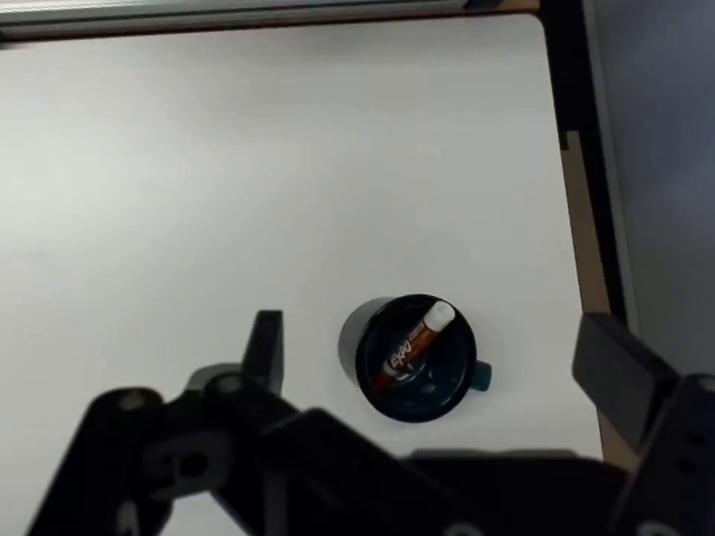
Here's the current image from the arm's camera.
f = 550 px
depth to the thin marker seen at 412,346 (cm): 46.9
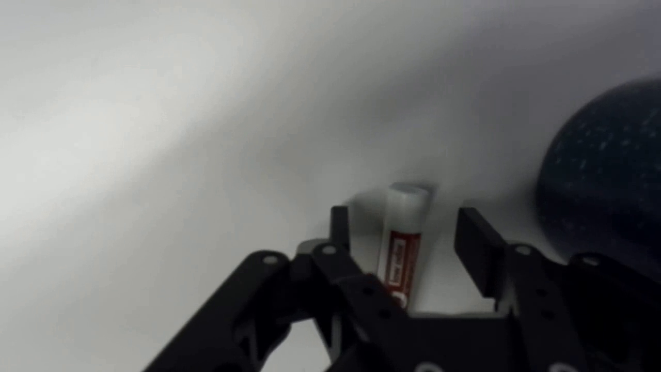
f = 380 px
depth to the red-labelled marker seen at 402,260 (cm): 17.3
